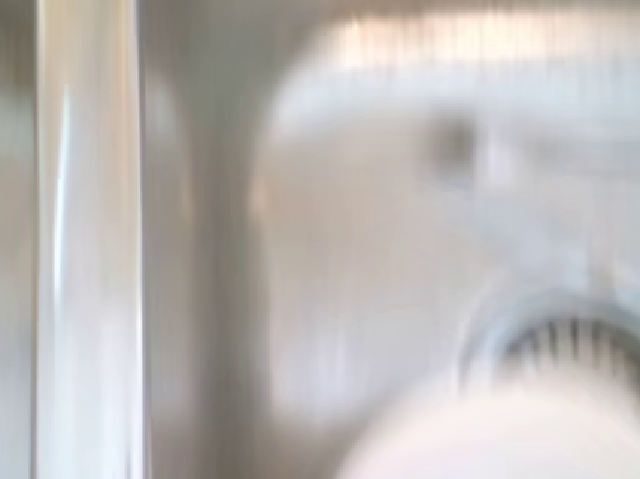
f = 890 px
Input: Checking: how far is point (233, 41) from my camera right now?
Output: 43.9 cm, roughly.
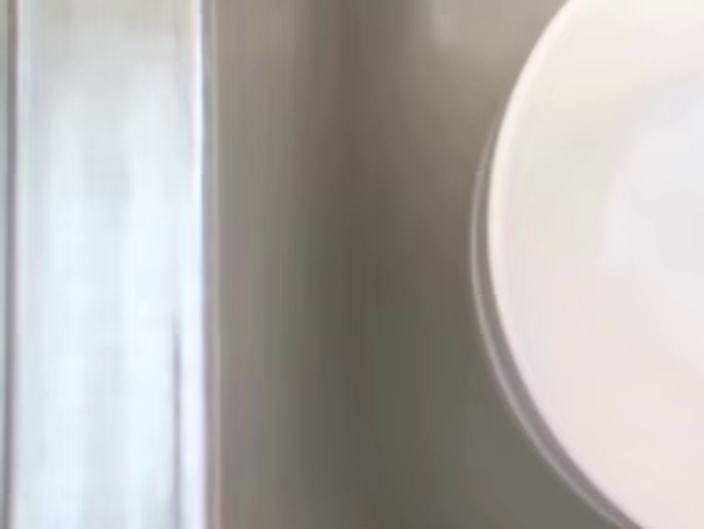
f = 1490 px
Input: Checking: how far is point (108, 108) from my camera right now?
Output: 24.0 cm, roughly.
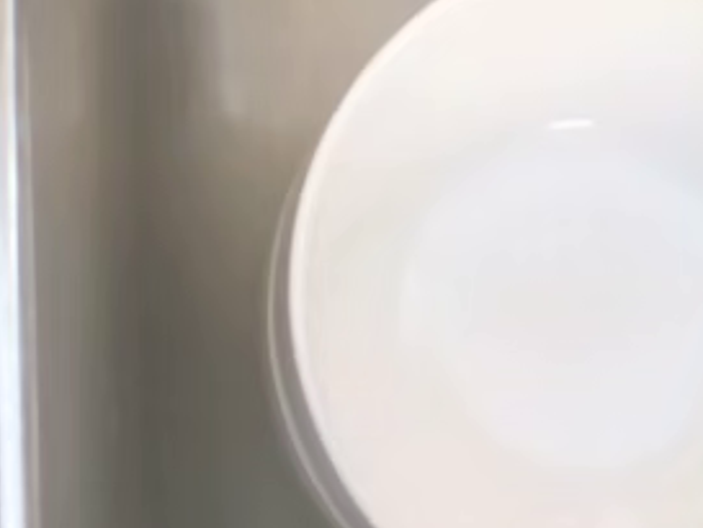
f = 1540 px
Input: Checking: how far is point (364, 6) from my camera right now?
Output: 42.9 cm, roughly.
